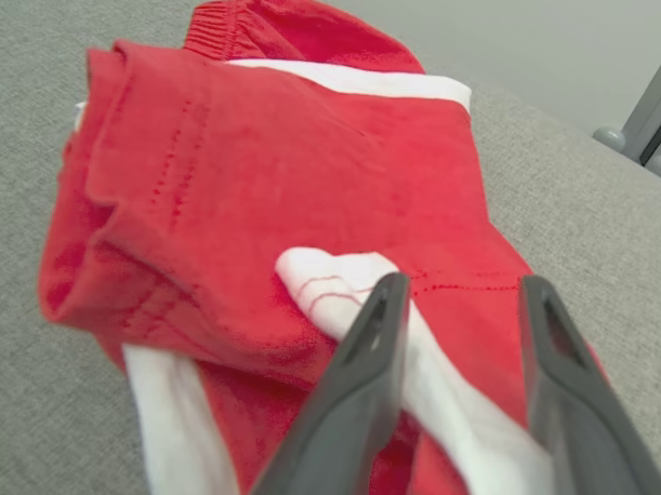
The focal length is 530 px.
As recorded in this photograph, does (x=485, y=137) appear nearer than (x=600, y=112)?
Yes

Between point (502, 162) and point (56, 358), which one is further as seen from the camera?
point (502, 162)

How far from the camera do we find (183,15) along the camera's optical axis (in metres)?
0.305

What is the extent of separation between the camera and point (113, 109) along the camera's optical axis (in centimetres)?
11.2

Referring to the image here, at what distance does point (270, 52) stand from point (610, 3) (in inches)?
16.97

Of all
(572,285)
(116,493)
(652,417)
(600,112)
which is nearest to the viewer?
(116,493)

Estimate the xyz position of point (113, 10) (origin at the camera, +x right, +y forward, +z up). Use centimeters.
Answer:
(-10.5, 29.7, 11.8)

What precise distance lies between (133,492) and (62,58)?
7.66 inches

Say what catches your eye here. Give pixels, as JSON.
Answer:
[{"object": "garment", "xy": [299, 157]}]

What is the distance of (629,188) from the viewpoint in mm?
270

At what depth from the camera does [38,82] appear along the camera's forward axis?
0.244 metres

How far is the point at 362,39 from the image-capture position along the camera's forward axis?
27.0 centimetres

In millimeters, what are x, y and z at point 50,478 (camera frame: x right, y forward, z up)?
(-65, 141, -55)

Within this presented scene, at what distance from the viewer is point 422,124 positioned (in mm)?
232

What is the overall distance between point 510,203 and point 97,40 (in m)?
0.202

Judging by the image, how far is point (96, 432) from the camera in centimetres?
14.9

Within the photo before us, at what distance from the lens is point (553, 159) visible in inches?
10.71

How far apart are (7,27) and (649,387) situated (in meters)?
0.309
